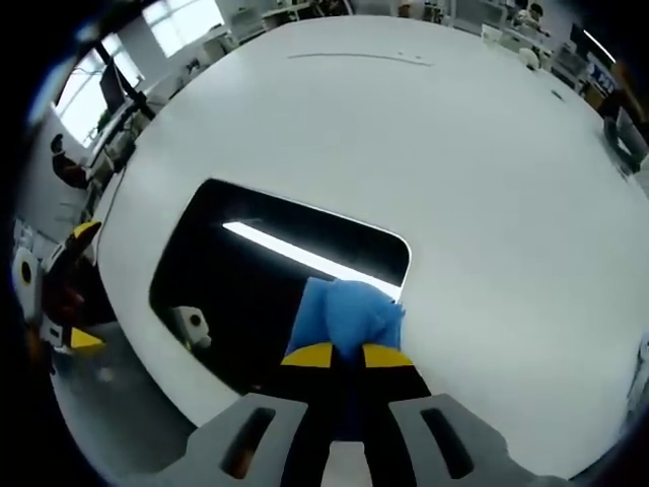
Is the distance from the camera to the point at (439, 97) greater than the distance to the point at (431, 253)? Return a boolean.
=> true
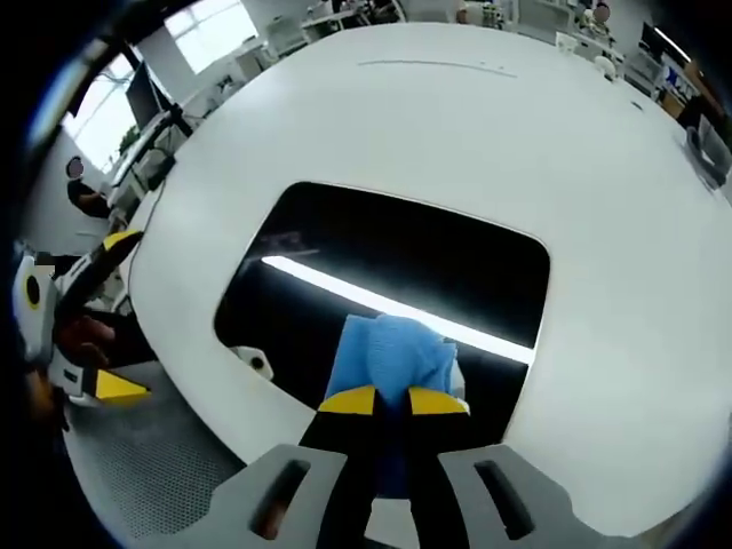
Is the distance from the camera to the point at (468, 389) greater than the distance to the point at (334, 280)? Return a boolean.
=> false
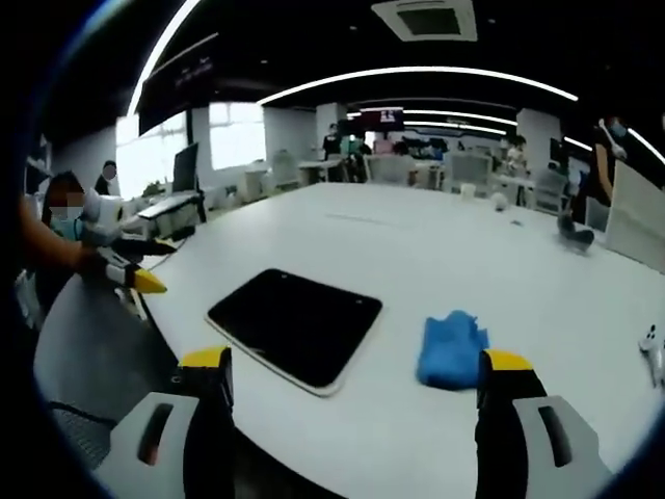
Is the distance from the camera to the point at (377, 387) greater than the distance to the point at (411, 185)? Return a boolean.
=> false
